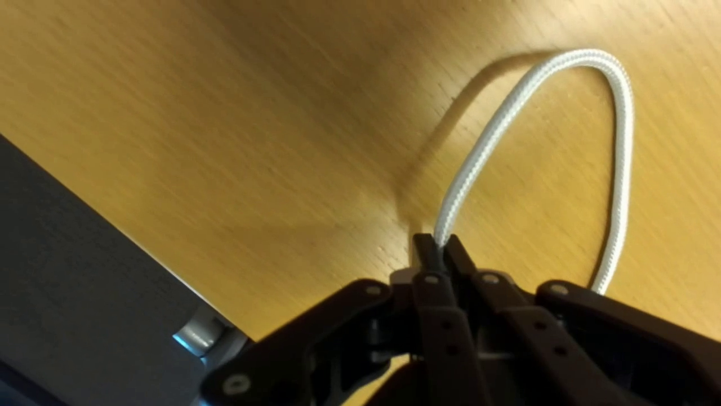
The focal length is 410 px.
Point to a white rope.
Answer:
(623, 130)

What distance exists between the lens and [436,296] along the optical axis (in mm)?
118

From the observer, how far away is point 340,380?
111mm

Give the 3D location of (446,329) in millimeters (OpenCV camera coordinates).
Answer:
(19, 29, 96)

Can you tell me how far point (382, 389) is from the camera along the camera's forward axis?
87 mm

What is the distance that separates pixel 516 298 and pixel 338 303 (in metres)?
0.050

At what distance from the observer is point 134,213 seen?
0.197m

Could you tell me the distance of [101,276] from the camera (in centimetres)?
120.2

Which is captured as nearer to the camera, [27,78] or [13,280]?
[27,78]

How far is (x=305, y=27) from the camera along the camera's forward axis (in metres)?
0.166

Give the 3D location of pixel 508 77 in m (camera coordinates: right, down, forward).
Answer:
(0.060, -0.053, 0.171)

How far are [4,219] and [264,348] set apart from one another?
4.698 feet

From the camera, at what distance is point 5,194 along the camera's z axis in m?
1.114

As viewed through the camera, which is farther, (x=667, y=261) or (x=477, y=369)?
(x=667, y=261)

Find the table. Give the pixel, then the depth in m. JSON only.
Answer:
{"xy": [270, 130], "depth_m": 0.181}

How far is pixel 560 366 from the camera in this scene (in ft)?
0.273

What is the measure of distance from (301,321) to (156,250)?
13.1 centimetres

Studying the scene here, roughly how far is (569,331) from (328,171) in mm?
114
